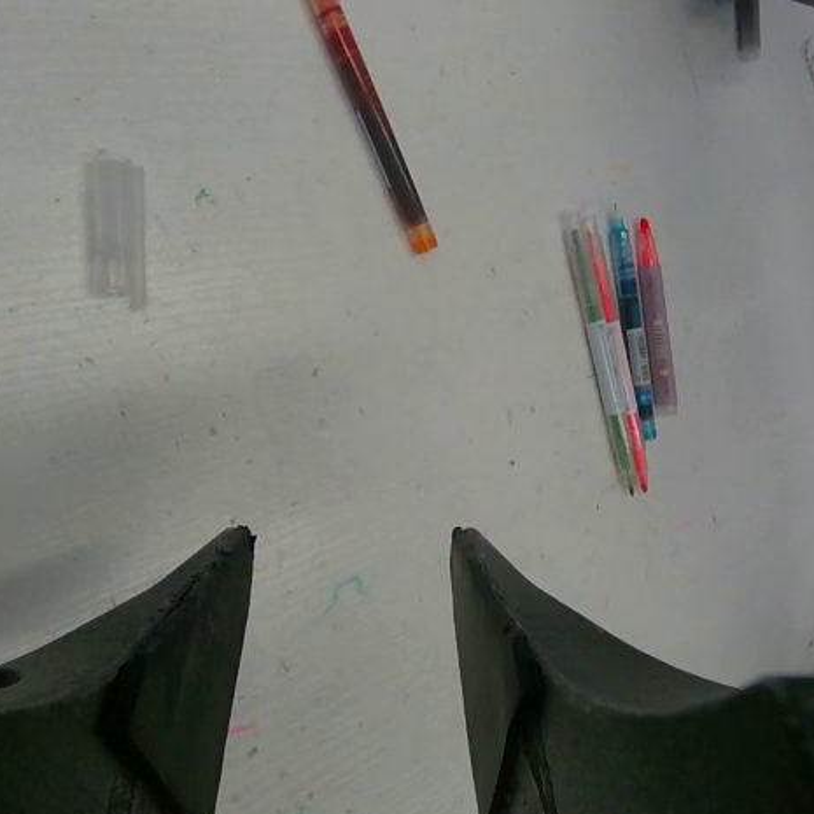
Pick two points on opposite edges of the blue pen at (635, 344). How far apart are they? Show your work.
True size ≈ 12.1 cm
Edges: (615, 210), (650, 440)
Size in the image = √((650 − 615)² + (440 − 210)²) = 233 px
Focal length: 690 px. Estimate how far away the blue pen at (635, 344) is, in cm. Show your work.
Depth = focal length × true size / size in the image = 690 × 12.1 / 233 = 35.8 cm
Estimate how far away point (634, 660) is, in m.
0.080
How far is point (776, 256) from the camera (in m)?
0.457
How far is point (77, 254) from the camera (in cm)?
19.9
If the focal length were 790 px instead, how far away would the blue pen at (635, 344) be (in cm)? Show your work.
Depth = focal length × true size / size in the image = 790 × 12.1 / 233 = 41.0 cm
